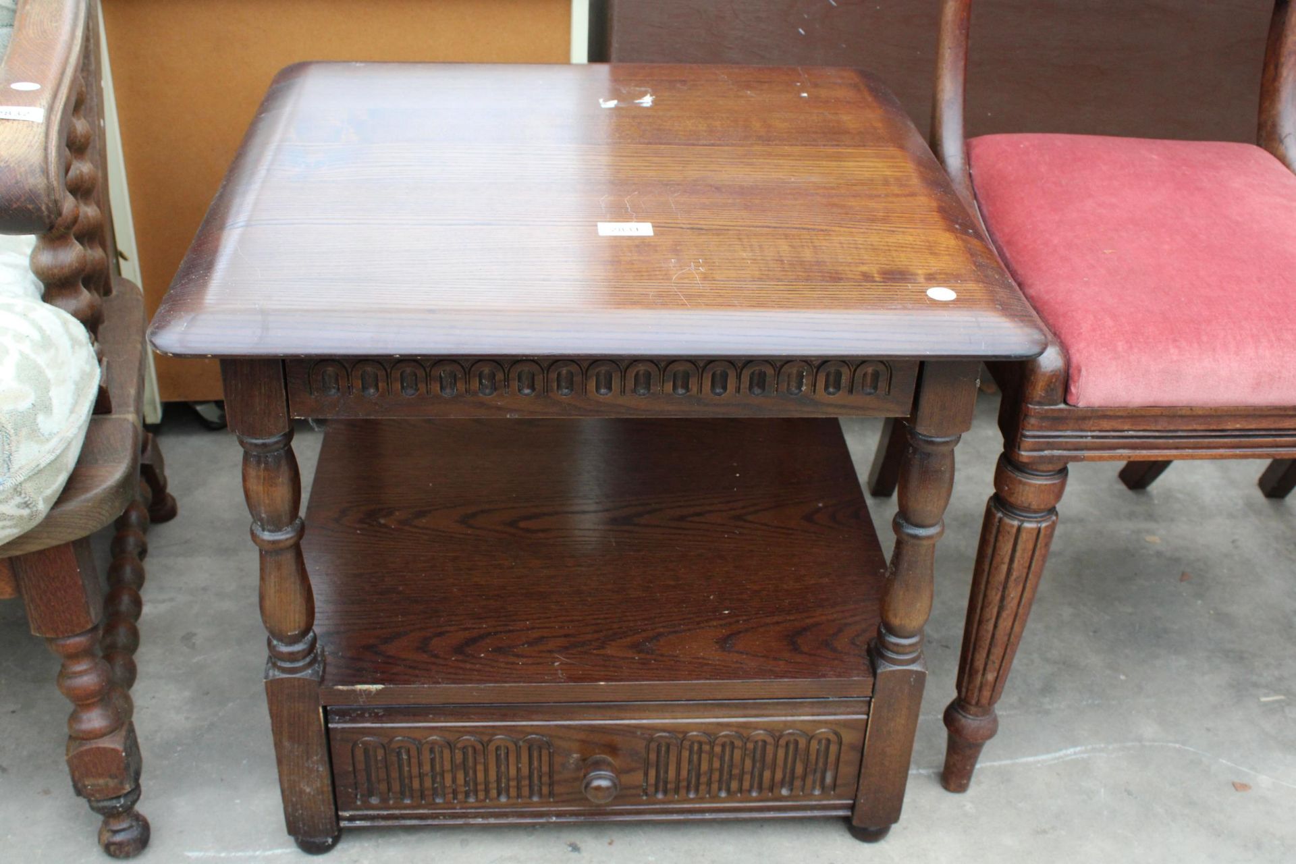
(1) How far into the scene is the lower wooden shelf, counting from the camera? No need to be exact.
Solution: I'd estimate 1.5 meters.
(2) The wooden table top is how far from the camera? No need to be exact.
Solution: I'd say 1.4 meters.
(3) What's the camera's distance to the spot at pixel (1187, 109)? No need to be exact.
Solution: Close to 2.0 meters.
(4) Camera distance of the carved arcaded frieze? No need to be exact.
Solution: The camera is 1.3 meters from the carved arcaded frieze.
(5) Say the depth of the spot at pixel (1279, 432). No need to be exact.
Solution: It's roughly 1.5 meters from the lens.
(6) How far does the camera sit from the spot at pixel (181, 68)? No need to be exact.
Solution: 1.9 meters, roughly.
